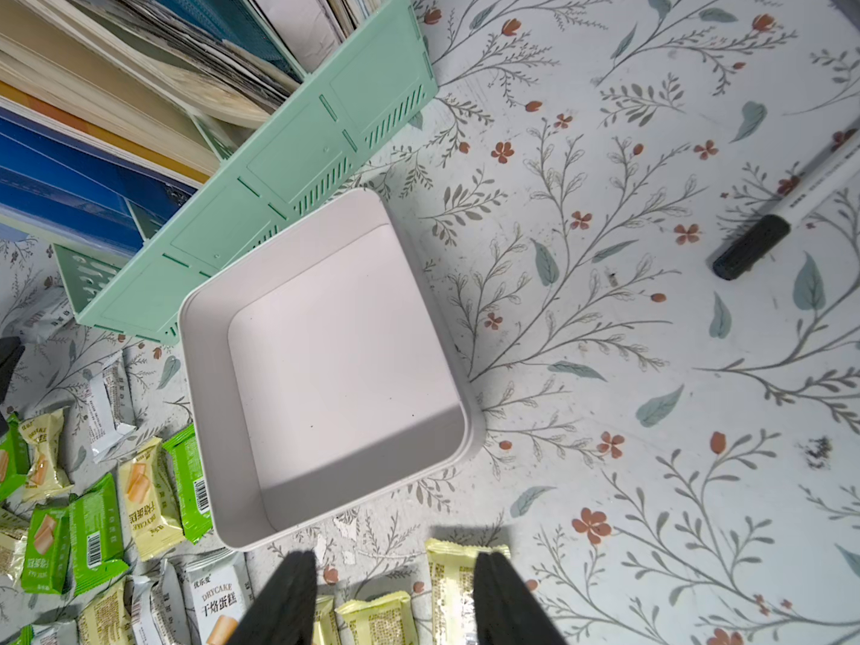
TCP lateral offset to the black-capped marker seen at (833, 175): 24.1 cm to the right
TCP lateral offset to the pale yellow packets seen at (453, 612): 3.3 cm to the right
TCP lateral offset to the storage box seen at (338, 362): 5.0 cm to the left
fingers to the storage box seen at (338, 362) forward along the gripper's pointing direction: 22.0 cm
Aim at the pale yellow packets seen at (453, 612) image vertical direction: down
vertical aim offset for the black-capped marker seen at (833, 175), gripper frame: 6.4 cm up
the pale yellow packets seen at (453, 612) depth along approach from the gripper tips: 9.1 cm
